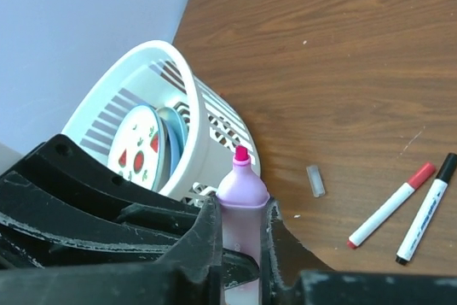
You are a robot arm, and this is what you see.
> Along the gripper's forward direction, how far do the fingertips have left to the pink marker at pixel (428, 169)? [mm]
136 millimeters
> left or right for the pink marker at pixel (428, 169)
right
